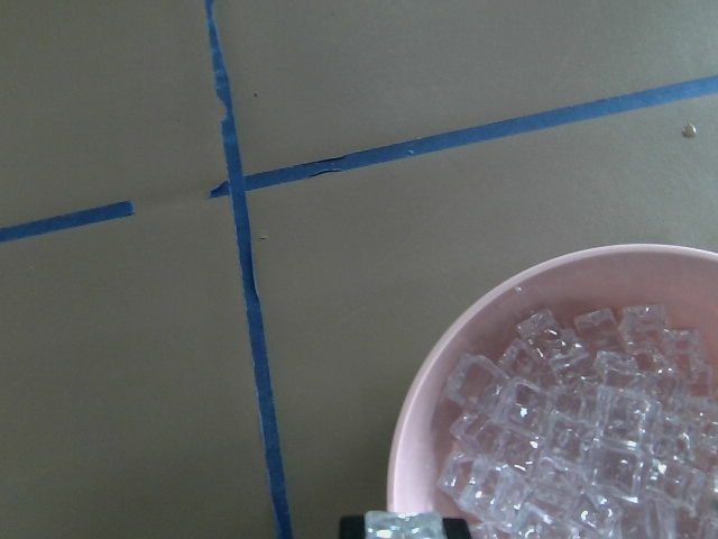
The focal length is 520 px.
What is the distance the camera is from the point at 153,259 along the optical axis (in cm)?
33.7

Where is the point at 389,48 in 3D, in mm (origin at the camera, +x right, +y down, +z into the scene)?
(19, -142, 336)

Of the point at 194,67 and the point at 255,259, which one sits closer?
the point at 255,259

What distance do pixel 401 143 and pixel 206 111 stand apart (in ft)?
0.432

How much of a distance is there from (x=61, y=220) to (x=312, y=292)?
7.11 inches

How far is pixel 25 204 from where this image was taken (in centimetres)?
35.4

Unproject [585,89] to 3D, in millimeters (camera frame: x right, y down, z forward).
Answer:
(137, -109, 317)

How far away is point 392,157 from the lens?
0.326 m

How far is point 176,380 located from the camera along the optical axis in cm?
32.5

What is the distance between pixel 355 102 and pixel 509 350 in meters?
0.182

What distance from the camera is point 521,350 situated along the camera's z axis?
263mm

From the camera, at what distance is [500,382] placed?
26.2 centimetres

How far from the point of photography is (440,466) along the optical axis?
26.7 cm

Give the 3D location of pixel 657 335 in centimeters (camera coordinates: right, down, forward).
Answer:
(14.9, 3.4, 25.9)

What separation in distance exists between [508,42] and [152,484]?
35.3cm

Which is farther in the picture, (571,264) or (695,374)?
(695,374)

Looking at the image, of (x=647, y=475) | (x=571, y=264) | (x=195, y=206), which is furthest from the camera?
(x=195, y=206)

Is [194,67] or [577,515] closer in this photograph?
[577,515]

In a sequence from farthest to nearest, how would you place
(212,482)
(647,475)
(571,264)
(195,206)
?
1. (195,206)
2. (212,482)
3. (647,475)
4. (571,264)

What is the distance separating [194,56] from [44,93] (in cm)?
11.2

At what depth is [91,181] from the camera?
13.79 inches

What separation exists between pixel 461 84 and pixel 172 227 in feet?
0.679

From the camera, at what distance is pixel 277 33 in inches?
13.66
